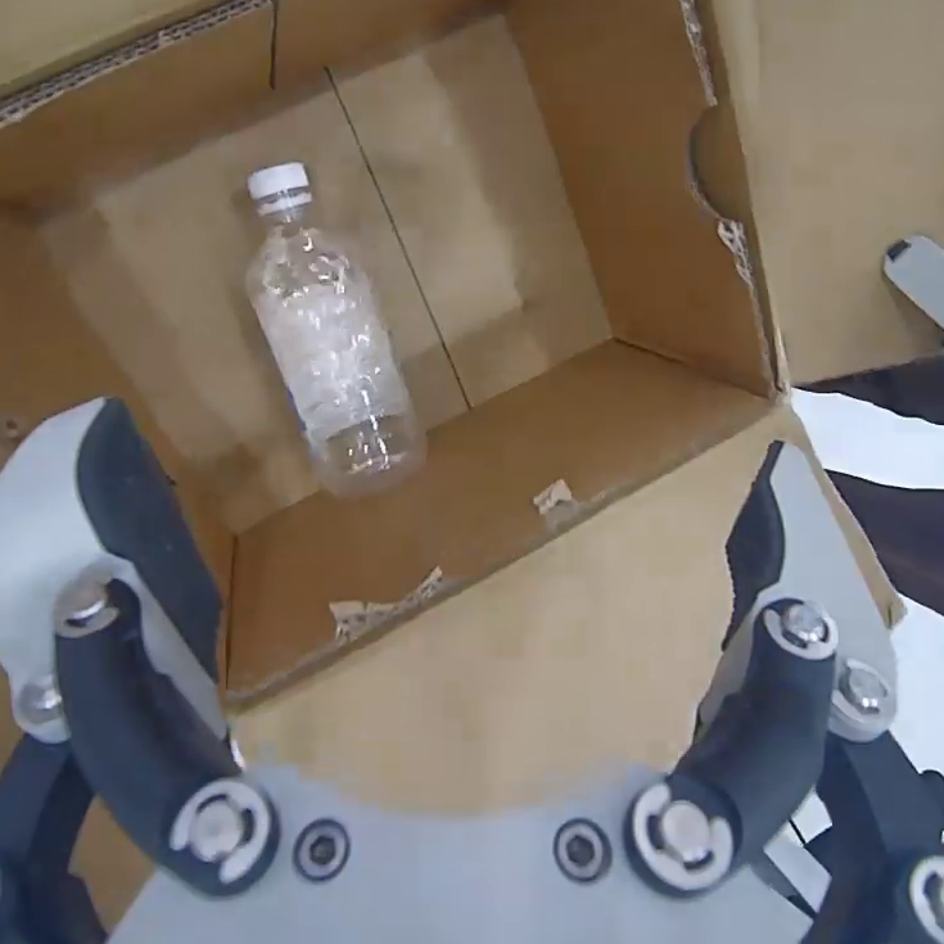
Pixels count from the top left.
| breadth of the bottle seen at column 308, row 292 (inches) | 2.4 |
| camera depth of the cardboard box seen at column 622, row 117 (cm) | 30.0 |
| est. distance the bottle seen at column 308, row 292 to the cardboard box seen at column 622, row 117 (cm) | 18.1 |
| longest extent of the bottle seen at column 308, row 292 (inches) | 7.1 |
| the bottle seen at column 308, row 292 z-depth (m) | 0.322 |
